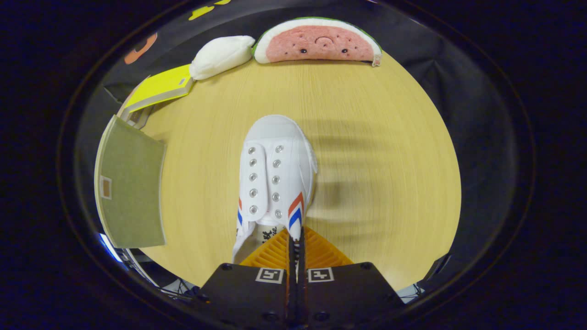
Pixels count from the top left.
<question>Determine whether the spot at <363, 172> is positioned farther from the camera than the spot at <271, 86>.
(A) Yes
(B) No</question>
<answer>B</answer>
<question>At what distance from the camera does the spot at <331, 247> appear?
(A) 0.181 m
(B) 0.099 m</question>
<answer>B</answer>
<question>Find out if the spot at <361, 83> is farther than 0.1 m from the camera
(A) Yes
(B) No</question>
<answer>A</answer>
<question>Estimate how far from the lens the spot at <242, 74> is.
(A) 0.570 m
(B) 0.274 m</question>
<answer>B</answer>
